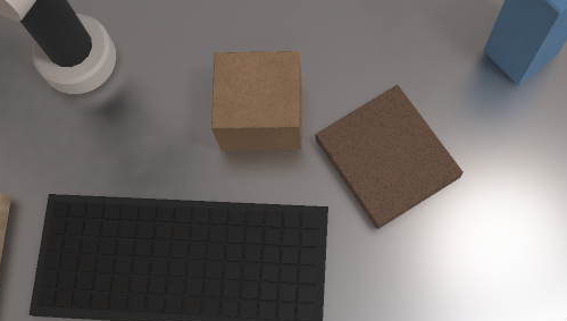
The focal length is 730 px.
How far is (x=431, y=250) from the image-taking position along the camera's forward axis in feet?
2.466

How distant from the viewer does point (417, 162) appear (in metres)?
0.762

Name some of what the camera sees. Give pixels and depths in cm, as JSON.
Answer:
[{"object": "keyboard", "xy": [182, 262], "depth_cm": 74.6}, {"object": "box", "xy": [257, 100], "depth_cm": 74.4}]

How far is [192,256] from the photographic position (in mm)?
747

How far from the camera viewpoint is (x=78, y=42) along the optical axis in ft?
2.563

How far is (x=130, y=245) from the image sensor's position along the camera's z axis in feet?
2.478

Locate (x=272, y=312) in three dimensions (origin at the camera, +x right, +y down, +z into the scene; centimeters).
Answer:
(-1.1, 15.2, 72.4)

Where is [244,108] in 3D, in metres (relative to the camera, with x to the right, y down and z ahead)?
(-0.039, -0.053, 0.742)

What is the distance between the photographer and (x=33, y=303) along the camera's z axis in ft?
2.442

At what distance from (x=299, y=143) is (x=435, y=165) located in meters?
0.145

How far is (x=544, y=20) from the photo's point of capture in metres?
0.688

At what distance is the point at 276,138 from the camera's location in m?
0.765
